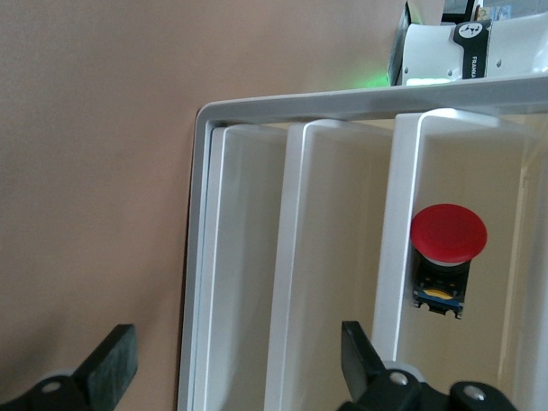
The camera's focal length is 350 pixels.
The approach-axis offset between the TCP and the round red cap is 3.2 cm.
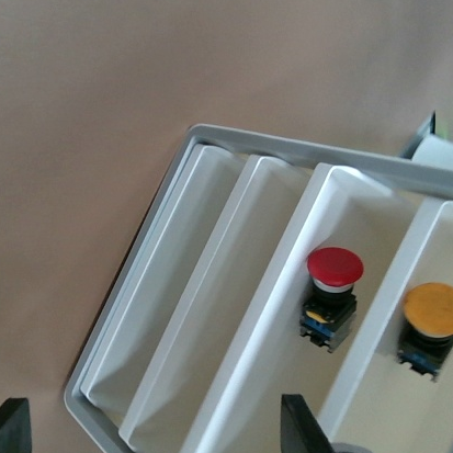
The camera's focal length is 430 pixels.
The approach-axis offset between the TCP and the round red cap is 14.3 cm.
